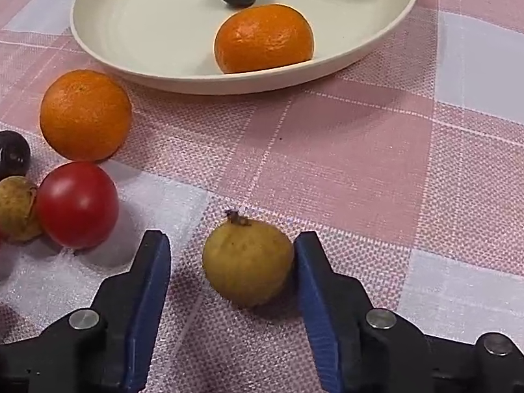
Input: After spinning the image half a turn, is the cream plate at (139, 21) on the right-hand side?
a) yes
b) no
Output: a
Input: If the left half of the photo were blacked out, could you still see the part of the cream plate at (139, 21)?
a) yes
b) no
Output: b
